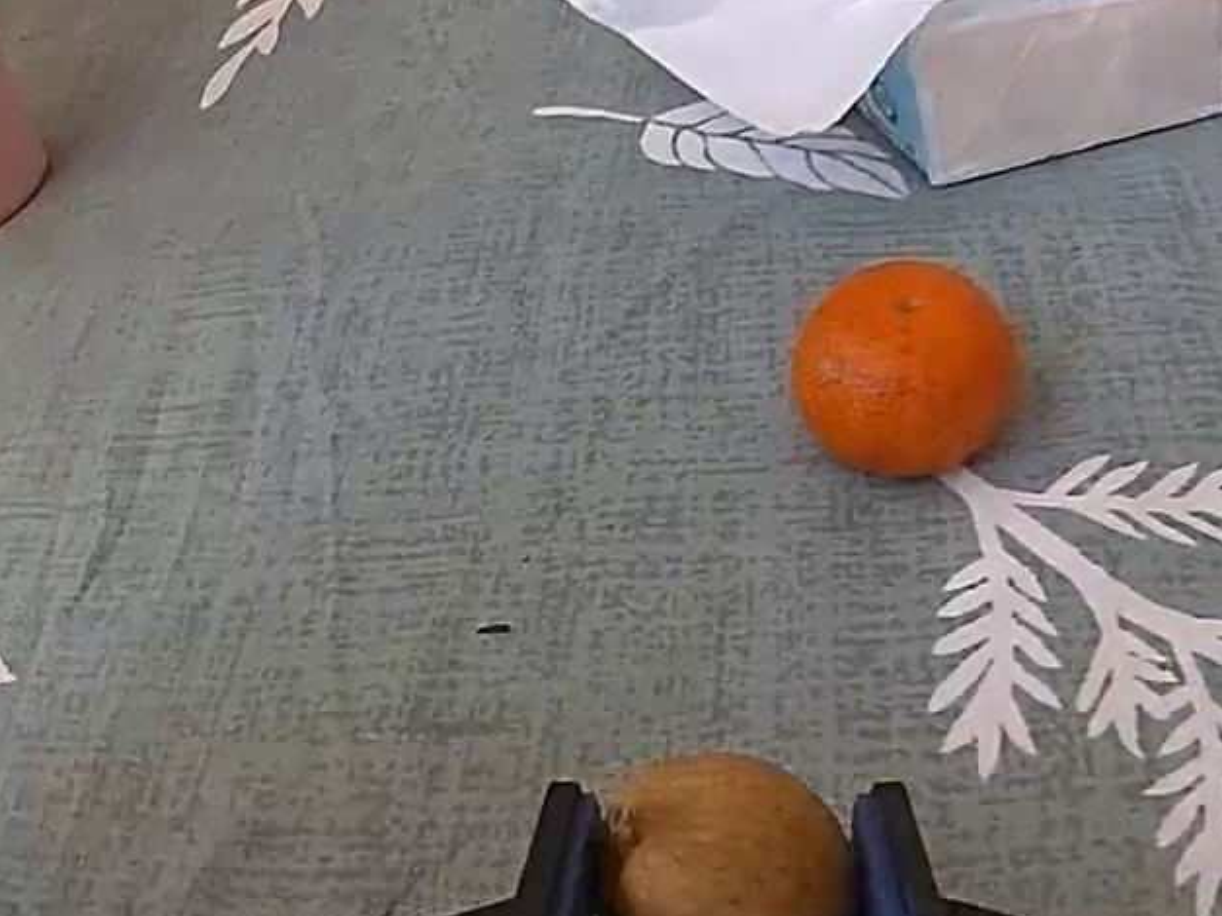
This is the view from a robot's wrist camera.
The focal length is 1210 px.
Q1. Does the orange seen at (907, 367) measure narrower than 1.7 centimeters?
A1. No

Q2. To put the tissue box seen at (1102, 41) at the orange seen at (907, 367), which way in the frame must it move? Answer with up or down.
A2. down

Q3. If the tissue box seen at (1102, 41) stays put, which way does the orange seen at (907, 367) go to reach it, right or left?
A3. right

